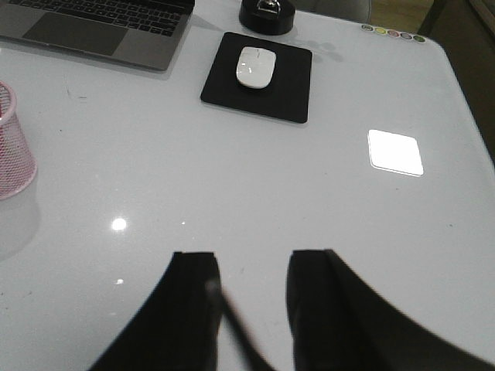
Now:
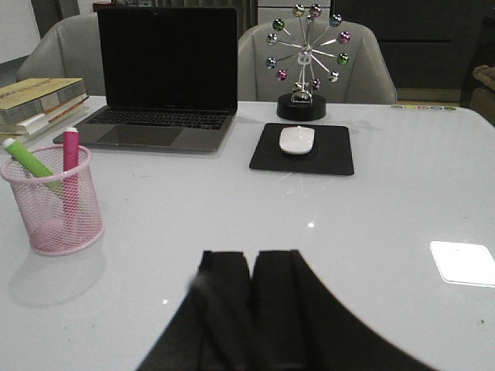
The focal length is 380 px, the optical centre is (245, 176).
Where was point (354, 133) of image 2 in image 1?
[317, 62]
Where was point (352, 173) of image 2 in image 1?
[304, 121]
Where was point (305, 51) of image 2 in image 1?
out of view
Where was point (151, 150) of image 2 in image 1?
[90, 57]
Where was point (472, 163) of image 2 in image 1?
[420, 119]
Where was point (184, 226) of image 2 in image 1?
[125, 174]
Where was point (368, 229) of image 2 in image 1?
[308, 193]
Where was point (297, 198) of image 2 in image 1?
[246, 147]
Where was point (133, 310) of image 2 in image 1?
[70, 275]
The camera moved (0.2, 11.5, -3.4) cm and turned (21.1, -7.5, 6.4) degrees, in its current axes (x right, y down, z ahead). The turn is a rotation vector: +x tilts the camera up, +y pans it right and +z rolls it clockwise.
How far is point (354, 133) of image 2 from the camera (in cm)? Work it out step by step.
Same point in image 1: (317, 62)
Lens distortion: small
Corrected for the turn = (317, 62) rotated by (-21.1, 7.5, -6.4) degrees = (361, 194)
Parallax in y = 194 − 133 = 61 px
Pixels from centre = 194 − 176 = 18 px
Depth = (focal length × move down − pixels from centre × move ahead) / parallax = (380 × 11.5 − 18 × (-3.4)) / 61 = (4370 − (-61.2)) / 61 = 4431.2 / 61 = 72.6 cm
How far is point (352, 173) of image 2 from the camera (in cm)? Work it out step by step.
Same point in image 1: (304, 121)
Lens distortion: small
Corrected for the turn = (304, 121) rotated by (-21.1, 7.5, -6.4) degrees = (359, 254)
Parallax in y = 254 − 173 = 81 px
Pixels from centre = 254 − 176 = 78 px
Depth = (focal length × move down − pixels from centre × move ahead) / parallax = (380 × 11.5 − 78 × (-3.4)) / 81 = (4370 − (-265.2)) / 81 = 4635.2 / 81 = 57.2 cm
